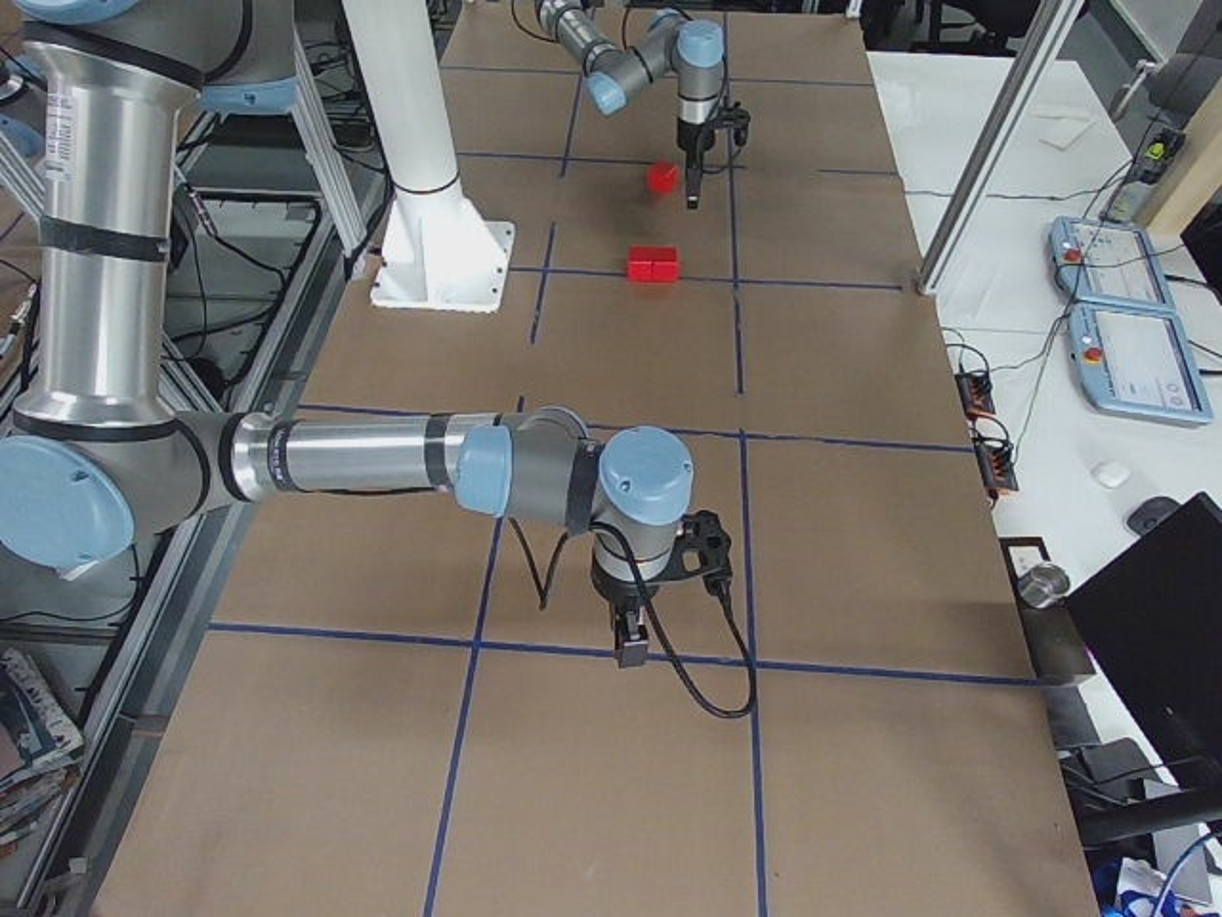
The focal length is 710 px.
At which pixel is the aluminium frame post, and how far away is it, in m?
(1049, 29), 1.020 m
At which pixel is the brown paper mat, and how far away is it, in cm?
(447, 719), 96.5 cm
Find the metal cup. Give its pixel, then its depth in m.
(1041, 587), 1.085 m
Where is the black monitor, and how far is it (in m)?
(1152, 618), 0.855 m
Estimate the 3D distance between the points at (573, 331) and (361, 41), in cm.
58.5
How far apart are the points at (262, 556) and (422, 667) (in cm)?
32.7
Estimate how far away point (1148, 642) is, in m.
0.87
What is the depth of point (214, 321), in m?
2.42
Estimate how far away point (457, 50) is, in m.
2.00
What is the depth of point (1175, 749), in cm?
87.9
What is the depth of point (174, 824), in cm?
89.0
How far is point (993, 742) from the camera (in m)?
0.95
